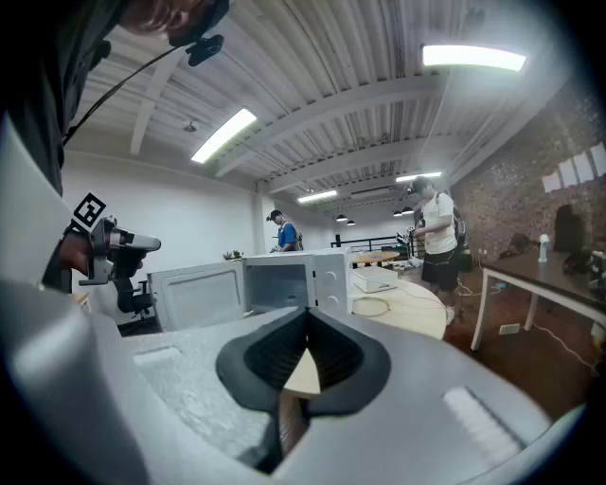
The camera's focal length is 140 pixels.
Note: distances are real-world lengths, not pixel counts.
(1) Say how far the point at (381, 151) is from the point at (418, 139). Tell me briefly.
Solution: It comes to 0.82m.
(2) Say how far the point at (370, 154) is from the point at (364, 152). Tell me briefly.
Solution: It comes to 0.14m.
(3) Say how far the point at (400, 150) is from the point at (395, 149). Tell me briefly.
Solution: It comes to 0.09m.
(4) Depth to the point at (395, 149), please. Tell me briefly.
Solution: Somewhere near 2.21m.
